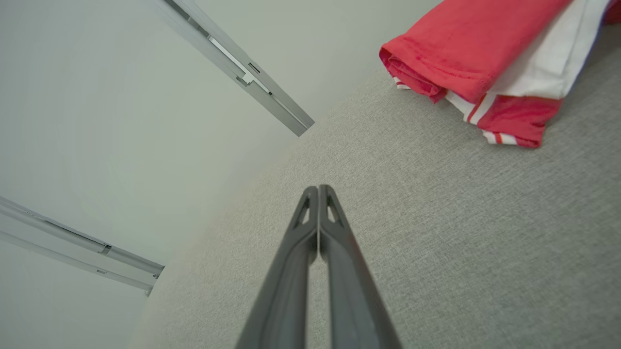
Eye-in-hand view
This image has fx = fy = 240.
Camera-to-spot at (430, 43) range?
8.1 inches

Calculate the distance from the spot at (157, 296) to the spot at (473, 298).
24.1 inches

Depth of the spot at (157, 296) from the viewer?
20.4 inches

